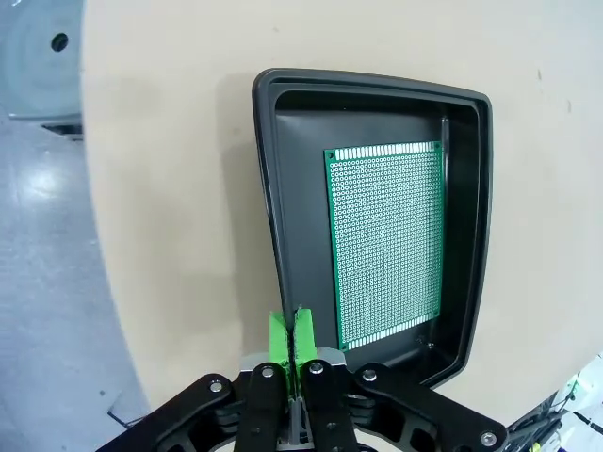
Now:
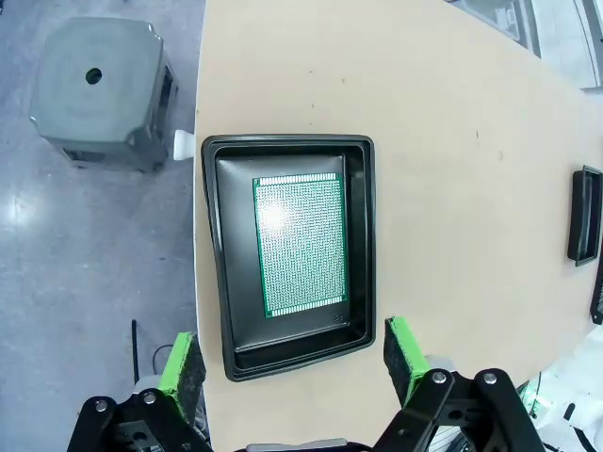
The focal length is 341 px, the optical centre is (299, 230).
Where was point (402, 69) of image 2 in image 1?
out of view
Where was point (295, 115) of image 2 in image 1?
[250, 46]
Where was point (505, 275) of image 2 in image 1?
[567, 264]
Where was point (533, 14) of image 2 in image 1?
out of view
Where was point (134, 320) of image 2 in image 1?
hidden
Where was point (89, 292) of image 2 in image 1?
[99, 269]
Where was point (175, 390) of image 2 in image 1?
on the gripper
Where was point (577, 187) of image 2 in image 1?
out of view
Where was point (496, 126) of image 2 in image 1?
[560, 66]
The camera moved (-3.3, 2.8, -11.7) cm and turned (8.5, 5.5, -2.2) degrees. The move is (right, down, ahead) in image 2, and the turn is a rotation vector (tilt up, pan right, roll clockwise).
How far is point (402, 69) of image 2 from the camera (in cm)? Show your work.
Same point in image 1: out of view, so can't triangulate
Depth ≈ 31.4 cm
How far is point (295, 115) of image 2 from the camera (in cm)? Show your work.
Same point in image 1: (250, 46)
Lens distortion: too large to triangulate
Depth ≈ 27.8 cm
